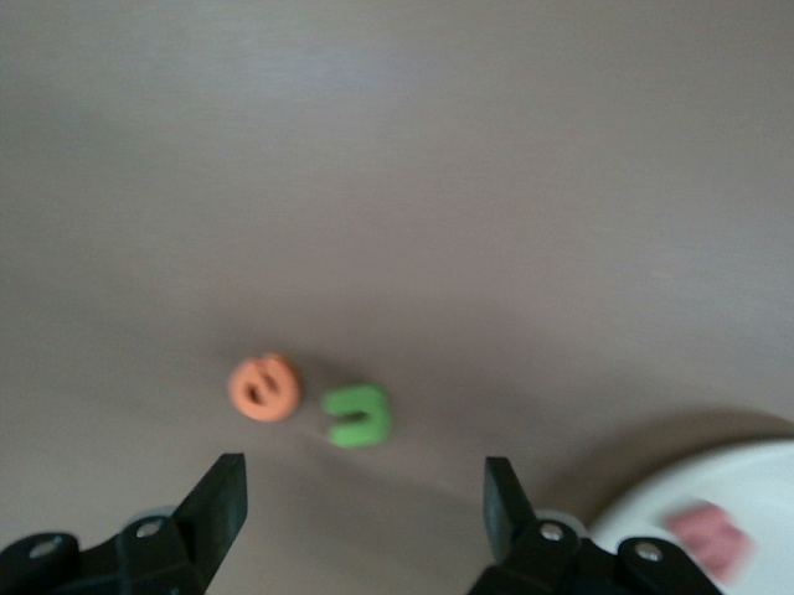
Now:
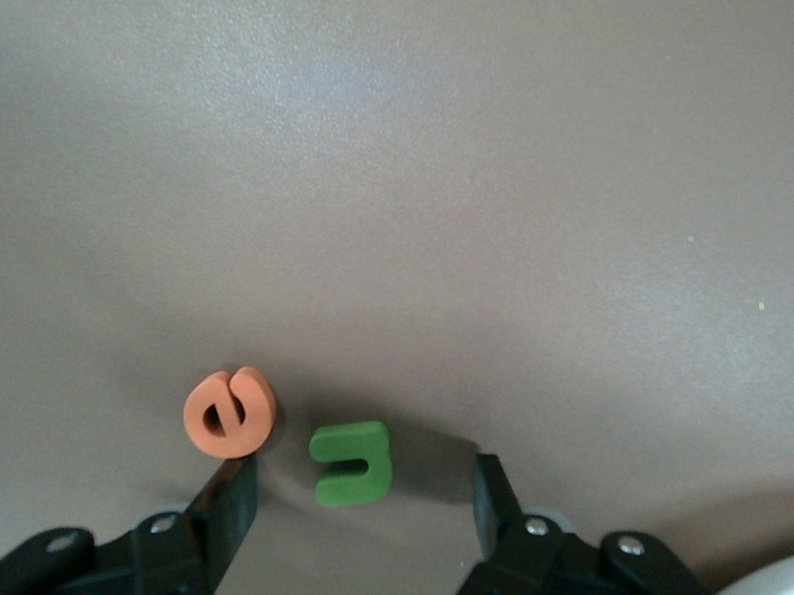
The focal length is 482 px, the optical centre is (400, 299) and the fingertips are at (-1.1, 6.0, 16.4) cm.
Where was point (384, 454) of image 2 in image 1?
[385, 409]
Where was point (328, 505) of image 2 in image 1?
[343, 445]
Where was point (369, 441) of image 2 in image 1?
[370, 399]
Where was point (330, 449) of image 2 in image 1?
[341, 406]
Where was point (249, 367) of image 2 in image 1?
[277, 353]
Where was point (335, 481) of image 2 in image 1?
[346, 429]
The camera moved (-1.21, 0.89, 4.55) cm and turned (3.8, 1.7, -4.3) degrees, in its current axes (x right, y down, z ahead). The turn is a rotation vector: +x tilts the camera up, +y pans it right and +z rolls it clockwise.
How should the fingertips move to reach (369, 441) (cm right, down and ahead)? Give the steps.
In image 1: (370, 399)
Lens distortion: small
Without the rotation = (370, 399) rotated by (-3.8, -1.7, 4.3) degrees = (346, 430)
Shift in x = 346 - 369 = -23 px
Pixels from centre = 346 - 400 = -54 px
Depth = (focal length * move right - pixels from centre * move ahead) / shift = (482 * (-1.21) - (-54) * 4.55) / (-23) = (-583.22 - (-245.7)) / (-23) = -337.52 / (-23) = 14.7 cm
Right of the camera = (x - centre x) * depth / focal length = (369 - 400) * 14.7 / 482 = -0.9 cm
Down from the camera = (y - centre y) * depth / focal length = (441 - 299) * 14.7 / 482 = 4.3 cm
From the fingertips = (right, down, depth) - fingertips = (-0.9, 4.3, 14.7) - (-1.1, 6.0, 16.4) = (0.2, -1.7, -1.7) cm
Would the fingertips close on that exact spot? maybe
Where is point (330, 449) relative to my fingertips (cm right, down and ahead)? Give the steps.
In image 1: (341, 406)
Lens distortion: small
Without the rotation = (341, 406) rotated by (-3.8, -1.7, 4.3) degrees = (316, 435)
Shift in x = 316 - 330 = -14 px
Pixels from centre = 316 - 400 = -84 px
Depth = (focal length * move right - pixels from centre * move ahead) / shift = (482 * (-1.21) - (-84) * 4.55) / (-14) = (-583.22 - (-382.2)) / (-14) = -201.02 / (-14) = 14.4 cm
Right of the camera = (x - centre x) * depth / focal length = (330 - 400) * 14.4 / 482 = -2.1 cm
Down from the camera = (y - centre y) * depth / focal length = (449 - 299) * 14.4 / 482 = 4.5 cm
From the fingertips = (right, down, depth) - fingertips = (-2.1, 4.5, 14.4) - (-1.1, 6.0, 16.4) = (-1.0, -1.5, -2.0) cm
Would the fingertips close on that exact spot? maybe
